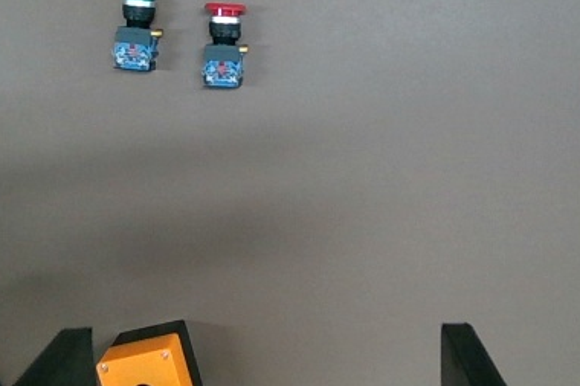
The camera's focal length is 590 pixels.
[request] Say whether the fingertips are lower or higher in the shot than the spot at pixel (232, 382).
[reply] Higher
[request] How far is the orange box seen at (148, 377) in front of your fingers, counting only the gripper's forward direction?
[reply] 36.0 centimetres
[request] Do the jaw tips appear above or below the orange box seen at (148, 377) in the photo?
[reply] Above
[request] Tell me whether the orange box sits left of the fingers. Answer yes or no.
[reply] Yes
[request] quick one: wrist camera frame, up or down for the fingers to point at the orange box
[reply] Down
